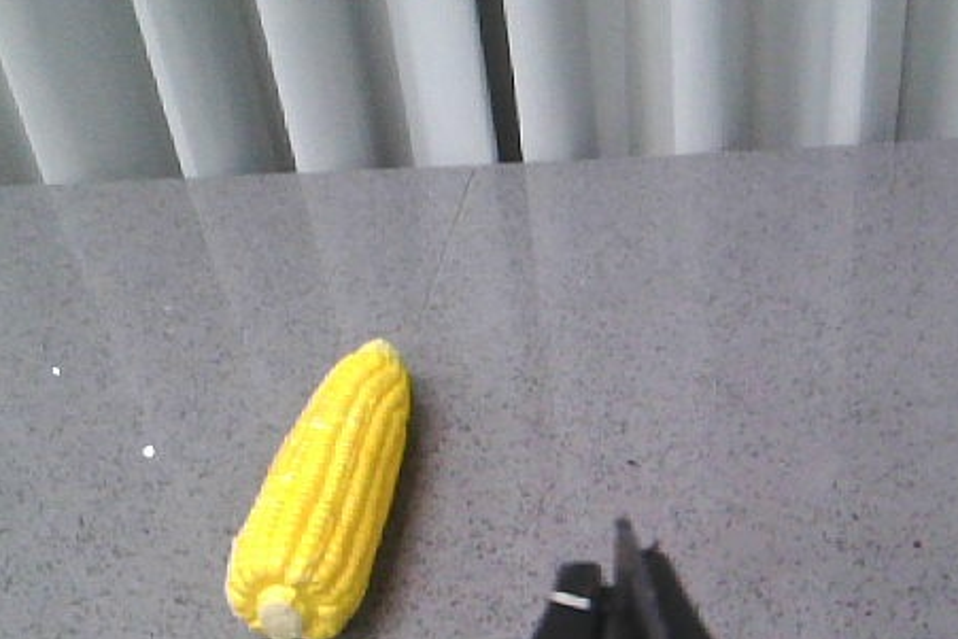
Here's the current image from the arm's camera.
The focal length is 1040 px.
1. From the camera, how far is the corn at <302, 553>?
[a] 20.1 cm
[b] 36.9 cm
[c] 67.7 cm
b
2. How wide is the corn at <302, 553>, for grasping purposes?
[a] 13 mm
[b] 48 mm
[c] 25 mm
b
